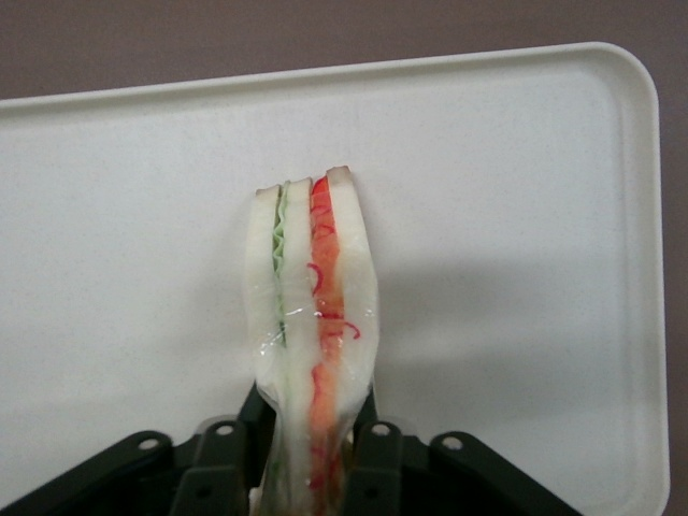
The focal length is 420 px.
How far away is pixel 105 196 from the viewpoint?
197 mm

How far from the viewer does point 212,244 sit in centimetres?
20.3

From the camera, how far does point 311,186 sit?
0.555 feet

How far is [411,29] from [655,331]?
20.3 centimetres

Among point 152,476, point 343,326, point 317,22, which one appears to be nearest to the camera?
point 152,476

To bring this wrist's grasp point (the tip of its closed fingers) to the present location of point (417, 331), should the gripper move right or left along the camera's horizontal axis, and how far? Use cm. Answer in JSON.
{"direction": "right", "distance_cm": 4.9}

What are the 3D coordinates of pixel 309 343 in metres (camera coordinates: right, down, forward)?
(-0.012, 0.026, 0.135)

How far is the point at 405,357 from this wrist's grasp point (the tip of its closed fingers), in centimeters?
6.8

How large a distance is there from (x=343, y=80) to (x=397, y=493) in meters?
0.178

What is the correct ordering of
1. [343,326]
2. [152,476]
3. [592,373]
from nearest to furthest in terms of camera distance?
[152,476] → [343,326] → [592,373]

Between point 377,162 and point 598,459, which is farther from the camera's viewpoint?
point 598,459

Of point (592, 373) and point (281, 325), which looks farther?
point (592, 373)

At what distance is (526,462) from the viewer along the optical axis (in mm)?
227

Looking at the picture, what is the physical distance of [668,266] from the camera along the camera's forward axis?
22.2cm

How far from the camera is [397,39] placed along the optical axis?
0.201 meters

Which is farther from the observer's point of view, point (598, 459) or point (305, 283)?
point (598, 459)

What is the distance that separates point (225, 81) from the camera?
0.193m

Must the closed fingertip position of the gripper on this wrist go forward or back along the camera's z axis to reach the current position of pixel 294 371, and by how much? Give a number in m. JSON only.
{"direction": "back", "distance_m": 0.031}

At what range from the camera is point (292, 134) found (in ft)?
0.659

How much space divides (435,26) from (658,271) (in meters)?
0.171

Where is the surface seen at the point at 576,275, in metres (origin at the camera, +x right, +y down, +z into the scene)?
(0.121, 0.006, 0.218)

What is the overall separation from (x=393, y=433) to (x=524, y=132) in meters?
0.165

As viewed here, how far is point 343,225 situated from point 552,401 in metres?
0.161

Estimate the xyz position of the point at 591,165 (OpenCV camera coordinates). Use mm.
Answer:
(126, -51, 213)

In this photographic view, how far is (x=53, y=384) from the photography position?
20.4 centimetres

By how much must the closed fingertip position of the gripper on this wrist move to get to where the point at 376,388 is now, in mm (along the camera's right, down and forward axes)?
(28, 13, 53)

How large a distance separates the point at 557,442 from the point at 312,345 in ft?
0.565
